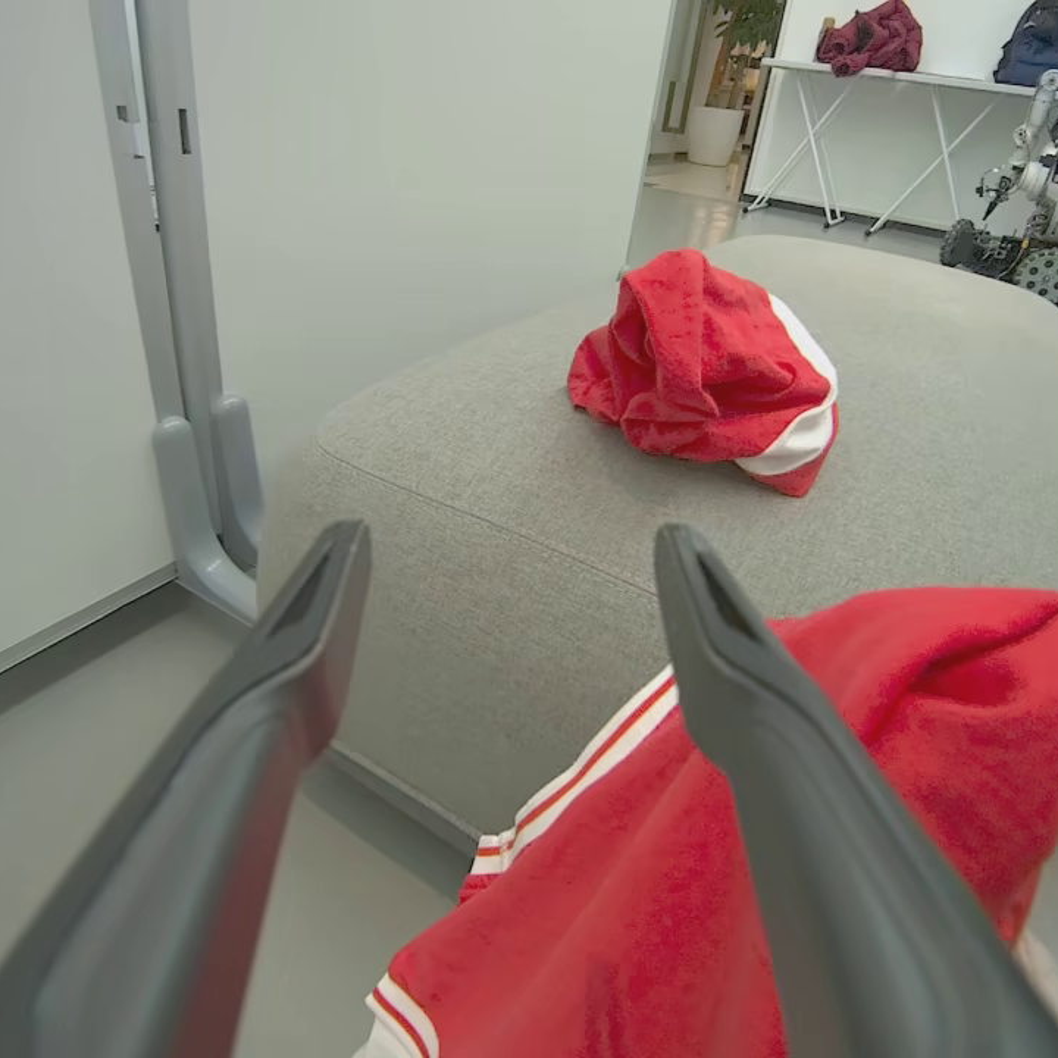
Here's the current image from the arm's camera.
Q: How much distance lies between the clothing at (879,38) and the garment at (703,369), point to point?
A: About 371.3 centimeters apart.
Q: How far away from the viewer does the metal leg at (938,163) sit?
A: Somewhere near 323.6 centimeters.
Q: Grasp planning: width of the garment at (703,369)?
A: Somewhere near 14.1 centimeters.
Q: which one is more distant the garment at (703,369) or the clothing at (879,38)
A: Probably the clothing.
